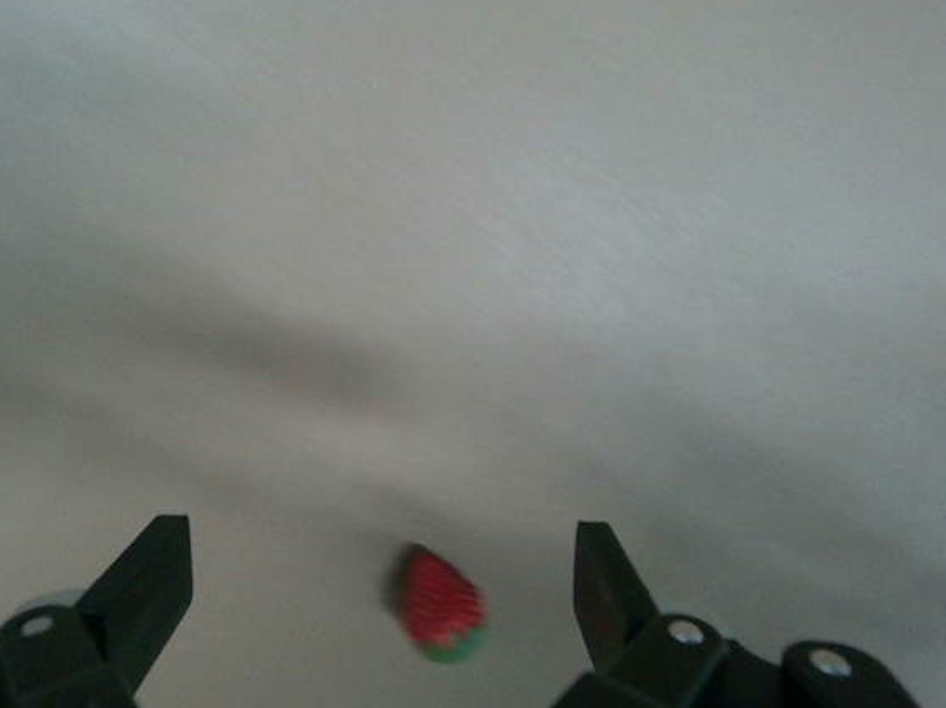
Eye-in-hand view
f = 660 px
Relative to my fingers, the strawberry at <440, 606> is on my right.
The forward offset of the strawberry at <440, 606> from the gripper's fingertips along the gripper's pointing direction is 0.076 meters.
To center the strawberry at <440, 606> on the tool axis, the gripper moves 0.016 meters to the right and 0.056 meters down.
